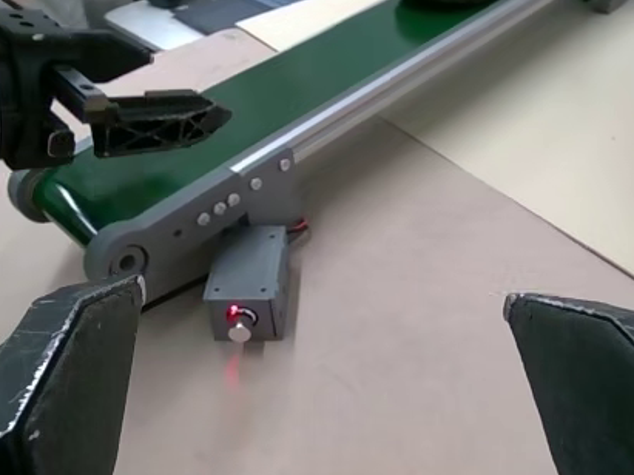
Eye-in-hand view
(1) How far into the scene is the spot at pixel (122, 116), counting from the camera, in inches? Reply in plain English.
Solution: About 10.8 in from the camera.
(2) Of the two, the spot at pixel (569, 455) and the spot at pixel (42, 474), which one is farther back? Reply in plain English.
Solution: The spot at pixel (569, 455) is more distant.
(3) What's the depth to the spot at pixel (560, 310), in inches? Reply in plain English.
Solution: The camera is 3.5 in from the spot at pixel (560, 310).
